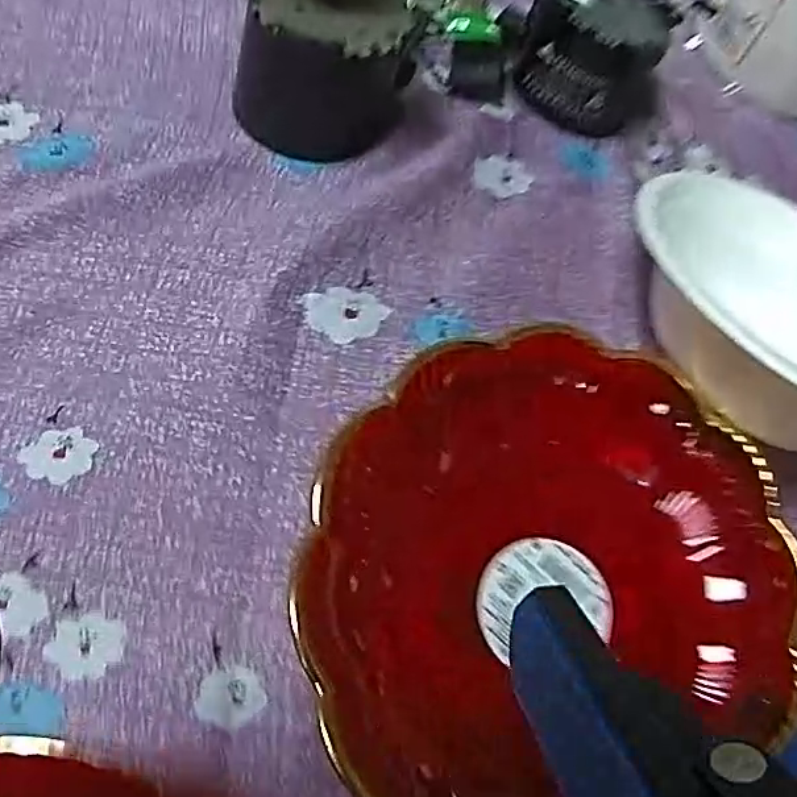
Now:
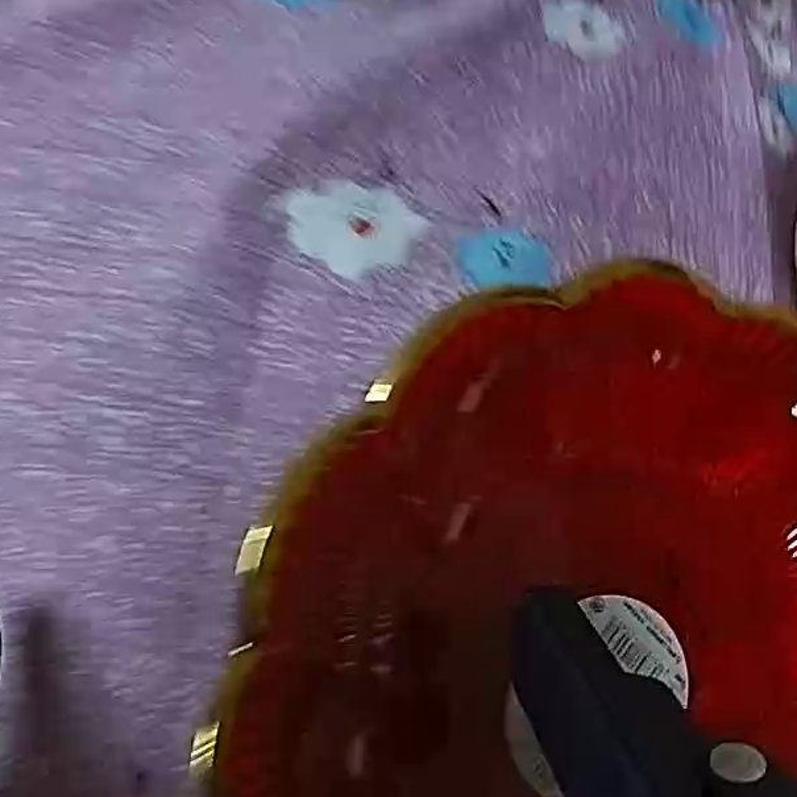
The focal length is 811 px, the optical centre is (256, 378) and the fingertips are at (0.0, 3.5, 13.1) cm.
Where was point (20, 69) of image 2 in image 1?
[126, 213]
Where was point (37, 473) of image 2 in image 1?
[151, 460]
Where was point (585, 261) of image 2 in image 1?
[499, 331]
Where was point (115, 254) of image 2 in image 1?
[196, 329]
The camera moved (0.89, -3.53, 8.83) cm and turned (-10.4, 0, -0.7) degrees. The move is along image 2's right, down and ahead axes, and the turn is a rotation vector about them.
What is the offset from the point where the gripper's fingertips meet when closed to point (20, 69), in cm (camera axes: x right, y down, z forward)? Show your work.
In image 1: (126, 213)
Lens distortion: too large to triangulate
Estimated depth ≈ 15.8 cm
Right of the camera ≈ -5.0 cm
Down from the camera ≈ -6.6 cm
Offset = (right, down, depth) − fingertips = (-5.0, -6.6, 15.8) − (0.0, 3.5, 13.1) = (-5.0, -10.1, 2.7) cm
Between the fingers? no
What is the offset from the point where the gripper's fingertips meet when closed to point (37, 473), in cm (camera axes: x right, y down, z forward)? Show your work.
In image 1: (151, 460)
Lens distortion: small
With the camera's turn undone = (151, 460) rotated by (10.4, 0, 0.7) degrees = (151, 311)
Shift in y = 311 − 473 = -162 px
Pixels from centre = 311 − 378 = -67 px
Depth = (focal length × move down − pixels from centre × move ahead) ÷ shift = (811 × (-3.53) − (-67) × 8.83) ÷ (-162) = (-2862.83 − (-591.61)) ÷ (-162) = -2271.22 ÷ (-162) = 14.0 cm
Right of the camera = (x − centre x) × depth ÷ focal length = (37 − 256) × 14.0 ÷ 811 = -3.8 cm
Down from the camera = (y − centre y) × depth ÷ focal length = (473 − 378) × 14.0 ÷ 811 = 1.6 cm
Offset = (right, down, depth) − fingertips = (-3.8, 1.6, 14.0) − (0.0, 3.5, 13.1) = (-3.8, -1.9, 0.9) cm
Between the fingers? maybe
